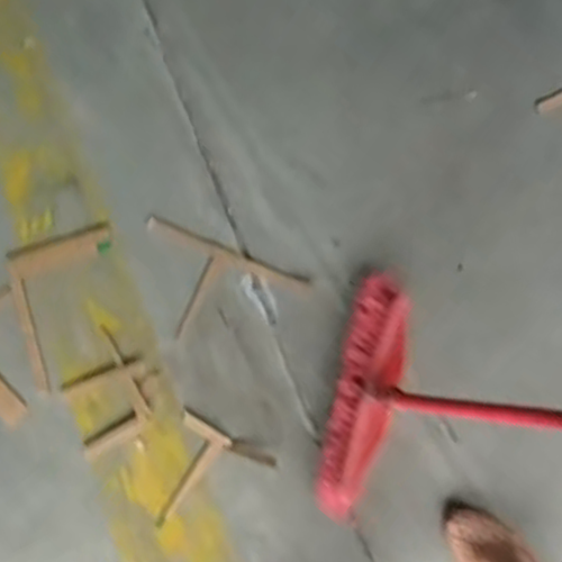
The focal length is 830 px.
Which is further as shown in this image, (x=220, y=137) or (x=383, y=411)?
(x=220, y=137)

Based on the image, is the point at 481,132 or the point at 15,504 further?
the point at 481,132

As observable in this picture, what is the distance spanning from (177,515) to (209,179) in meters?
0.51

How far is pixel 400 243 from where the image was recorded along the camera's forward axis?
1275 millimetres

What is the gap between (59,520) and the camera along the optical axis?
118.1 cm

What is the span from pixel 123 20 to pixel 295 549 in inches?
33.72

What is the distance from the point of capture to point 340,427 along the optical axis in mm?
1182

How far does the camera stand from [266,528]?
1.18 metres

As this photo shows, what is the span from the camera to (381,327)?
3.961 feet

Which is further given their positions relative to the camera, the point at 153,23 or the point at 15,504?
the point at 153,23

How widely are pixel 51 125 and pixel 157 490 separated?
1.928ft

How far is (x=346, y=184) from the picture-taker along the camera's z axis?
1.28 meters

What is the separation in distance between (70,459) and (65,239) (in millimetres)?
329

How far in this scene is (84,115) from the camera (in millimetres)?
1292

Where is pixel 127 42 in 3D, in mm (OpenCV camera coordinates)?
(-247, -386, 1310)

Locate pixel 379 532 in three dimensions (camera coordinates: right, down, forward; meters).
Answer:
(0.138, 0.354, 1.191)

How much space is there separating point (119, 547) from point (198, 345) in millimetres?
309

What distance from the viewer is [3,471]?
1.19 meters

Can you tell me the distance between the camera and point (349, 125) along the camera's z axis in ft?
4.25

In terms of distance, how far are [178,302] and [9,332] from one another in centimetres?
25.9

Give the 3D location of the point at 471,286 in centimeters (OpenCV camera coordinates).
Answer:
(28.7, 0.7, 127.4)
